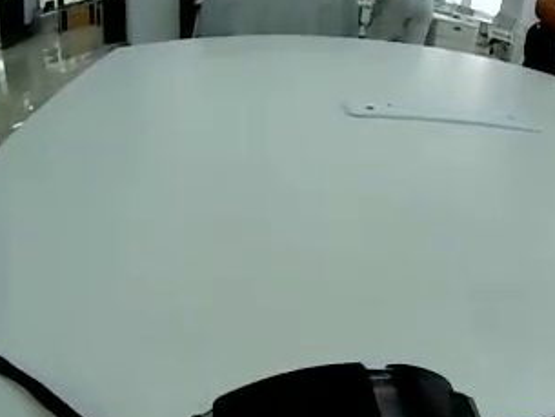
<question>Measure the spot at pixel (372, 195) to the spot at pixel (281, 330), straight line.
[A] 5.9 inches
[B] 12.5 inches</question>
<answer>A</answer>
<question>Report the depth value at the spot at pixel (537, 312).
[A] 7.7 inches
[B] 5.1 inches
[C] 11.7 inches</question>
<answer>A</answer>
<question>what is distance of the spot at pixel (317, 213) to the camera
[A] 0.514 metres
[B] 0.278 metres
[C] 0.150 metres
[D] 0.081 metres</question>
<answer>B</answer>
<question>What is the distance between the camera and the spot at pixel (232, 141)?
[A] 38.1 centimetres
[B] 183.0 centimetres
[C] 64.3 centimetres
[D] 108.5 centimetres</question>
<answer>A</answer>
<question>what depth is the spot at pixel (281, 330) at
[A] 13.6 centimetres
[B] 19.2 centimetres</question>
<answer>B</answer>
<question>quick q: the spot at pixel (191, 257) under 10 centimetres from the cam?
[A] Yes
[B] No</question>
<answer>B</answer>
